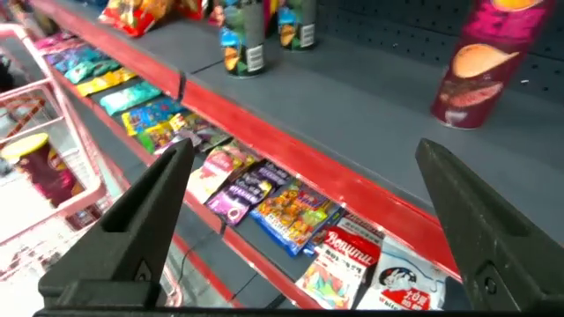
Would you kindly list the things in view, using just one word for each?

Shelves, packets, canisters, basket, gripper

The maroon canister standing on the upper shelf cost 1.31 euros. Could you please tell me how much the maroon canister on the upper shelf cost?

The maroon canister on the upper shelf cost 1.31 euros.

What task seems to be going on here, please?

Handling goods at store shelves

How far into the scene is the grey shelf board @ column 353, row 114, counting from the camera (cm)? Round it.

38 cm

Taking depth into account, what's the distance between the grey shelf board @ column 353, row 114 and the surface at column 278, row 258 (cm)? Round it.

43 cm

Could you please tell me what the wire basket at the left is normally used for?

It is normally used for holding and carrying items while shopping.

quick q: the matching maroon can @ column 480, row 61 under 20 cm from the cam? Write 1 for yes and 0 for no.

0

